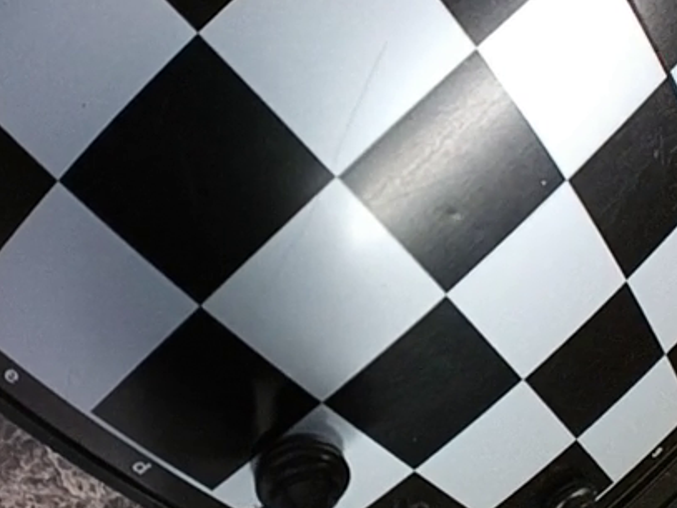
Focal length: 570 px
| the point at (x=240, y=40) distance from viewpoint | 3.1 inches |
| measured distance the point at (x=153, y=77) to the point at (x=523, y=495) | 5.1 inches |
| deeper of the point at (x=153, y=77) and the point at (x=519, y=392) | The point at (x=519, y=392) |
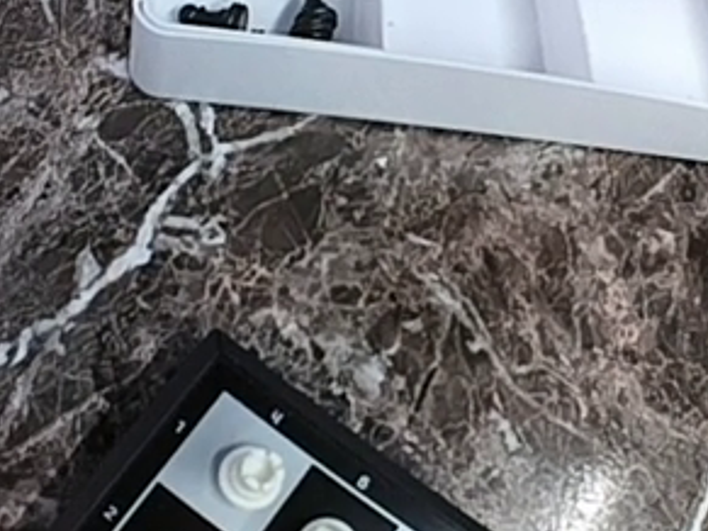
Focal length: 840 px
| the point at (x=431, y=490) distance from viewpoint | 9.6 inches |
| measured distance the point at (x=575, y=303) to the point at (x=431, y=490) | 3.7 inches |
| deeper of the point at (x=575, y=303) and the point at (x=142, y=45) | The point at (x=575, y=303) |
